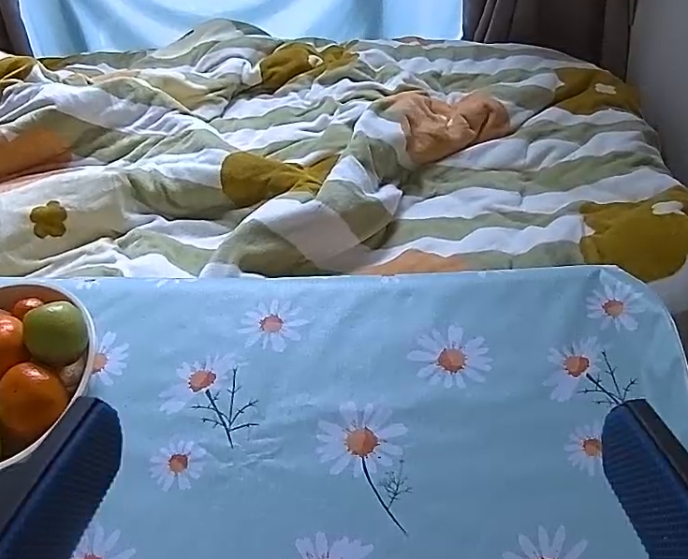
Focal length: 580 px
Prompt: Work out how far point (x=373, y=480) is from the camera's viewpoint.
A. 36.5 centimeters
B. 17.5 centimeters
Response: A

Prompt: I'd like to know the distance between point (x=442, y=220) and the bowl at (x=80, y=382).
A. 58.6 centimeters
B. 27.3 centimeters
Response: A

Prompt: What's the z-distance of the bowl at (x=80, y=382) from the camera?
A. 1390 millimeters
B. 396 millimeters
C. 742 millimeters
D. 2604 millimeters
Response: B

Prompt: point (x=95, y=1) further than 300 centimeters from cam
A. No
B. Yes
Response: A

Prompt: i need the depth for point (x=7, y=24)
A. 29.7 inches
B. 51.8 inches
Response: B

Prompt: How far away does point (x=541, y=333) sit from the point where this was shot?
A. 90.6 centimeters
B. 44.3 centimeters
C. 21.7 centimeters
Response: B

